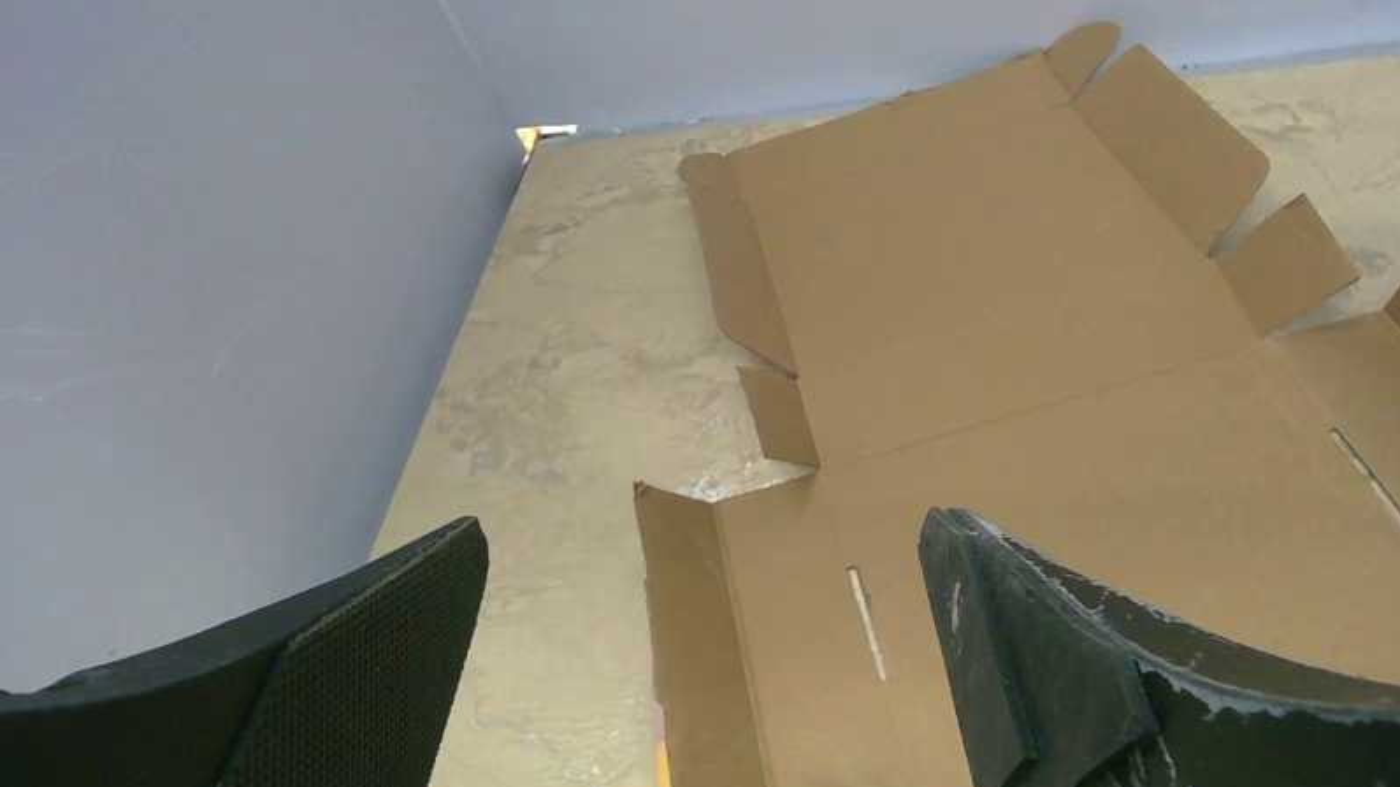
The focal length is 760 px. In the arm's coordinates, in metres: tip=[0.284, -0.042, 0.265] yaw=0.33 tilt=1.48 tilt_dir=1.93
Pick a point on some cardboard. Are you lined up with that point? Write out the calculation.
Cardboard: at (1037, 375)
Where the gripper would land if lowered vertically: (857, 764)
Error right in the picture: about 0.120 m
Error up in the picture: about 0.200 m
Picture right, in the arm's axes = (cos(yaw), sin(yaw)) = (cos(0.33), sin(0.33)) = (0.946, 0.324)
Picture up, in the arm's axes = (-sin(yaw), cos(yaw)) = (-0.324, 0.946)
Move = error right * picture right + error up * picture up = 0.120 * (0.946, 0.324) + 0.200 * (-0.324, 0.946) = (0.049, 0.228) m
Goal = tip + move = (0.284, -0.042) + (0.049, 0.228) = (0.333, 0.186) m
Distance to move = sqrt(0.049^2 + 0.228^2) = 0.233 m
Lined up (within 0.02 m)? 0.233 >= 0.02, so no
